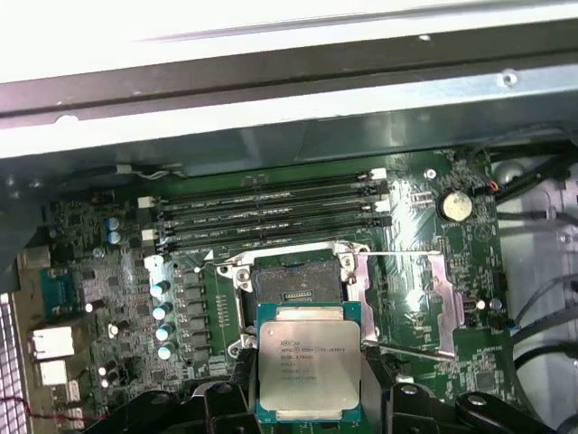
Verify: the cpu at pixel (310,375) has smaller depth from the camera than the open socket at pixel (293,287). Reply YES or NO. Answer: YES
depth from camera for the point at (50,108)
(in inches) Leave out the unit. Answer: 3.5
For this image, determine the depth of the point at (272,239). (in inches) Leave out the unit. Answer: 9.4
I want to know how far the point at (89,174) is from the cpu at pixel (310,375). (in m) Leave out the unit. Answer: 0.146
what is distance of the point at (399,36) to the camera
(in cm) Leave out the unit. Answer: 9.0
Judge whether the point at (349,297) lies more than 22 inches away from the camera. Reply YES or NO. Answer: NO
